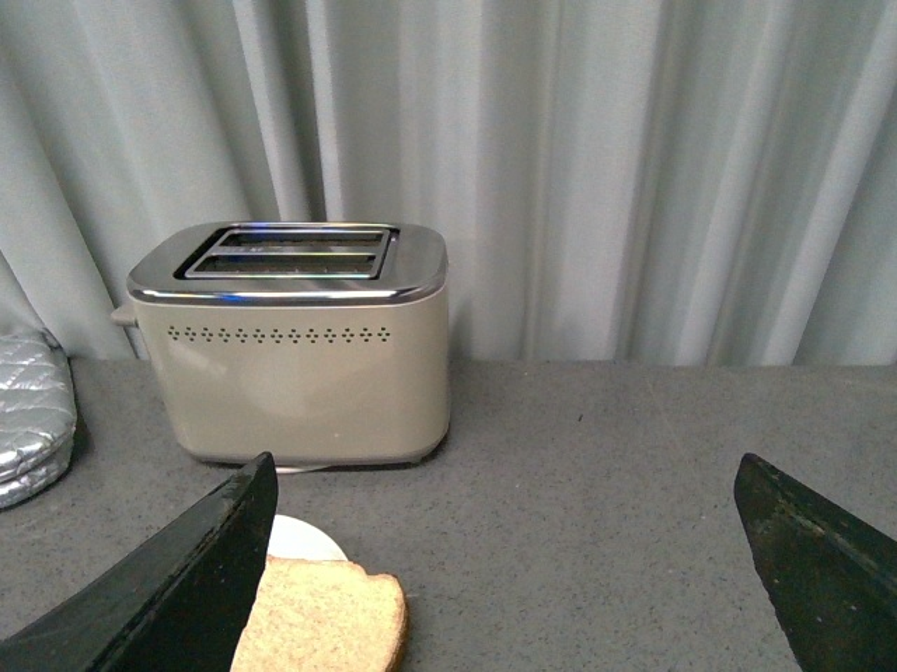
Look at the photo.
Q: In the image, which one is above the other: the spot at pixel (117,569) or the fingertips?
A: The fingertips.
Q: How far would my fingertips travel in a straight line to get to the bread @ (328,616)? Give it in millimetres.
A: 303mm.
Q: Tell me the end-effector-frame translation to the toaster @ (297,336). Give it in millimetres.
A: 124mm left; 138mm down; 292mm forward.
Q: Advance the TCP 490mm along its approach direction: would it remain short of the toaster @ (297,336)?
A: No.
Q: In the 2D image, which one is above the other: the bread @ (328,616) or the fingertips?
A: The fingertips.
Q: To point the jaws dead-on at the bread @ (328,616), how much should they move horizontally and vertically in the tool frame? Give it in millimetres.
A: 84mm left; 255mm down.
